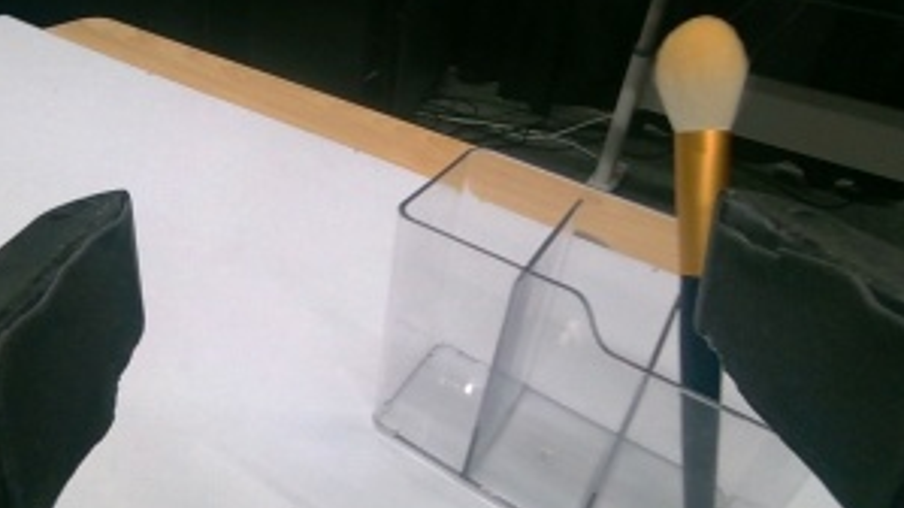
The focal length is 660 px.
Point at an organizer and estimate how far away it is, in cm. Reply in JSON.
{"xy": [530, 397], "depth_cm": 20.5}
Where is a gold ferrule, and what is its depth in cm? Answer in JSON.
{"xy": [705, 143], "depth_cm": 20.2}
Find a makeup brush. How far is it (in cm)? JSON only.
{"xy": [699, 65], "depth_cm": 19.9}
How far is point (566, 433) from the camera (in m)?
0.20
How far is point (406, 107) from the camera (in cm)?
185.1
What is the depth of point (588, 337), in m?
0.18
